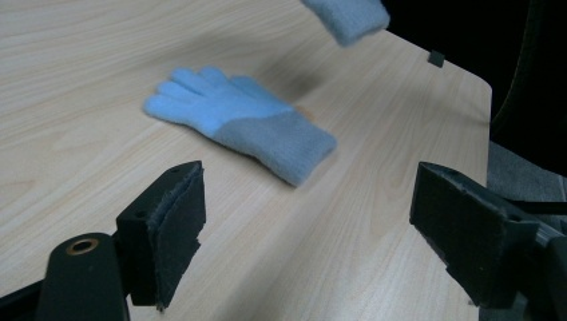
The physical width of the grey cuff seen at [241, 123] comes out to 2.3 inches.
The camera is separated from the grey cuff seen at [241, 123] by 7.7 inches.
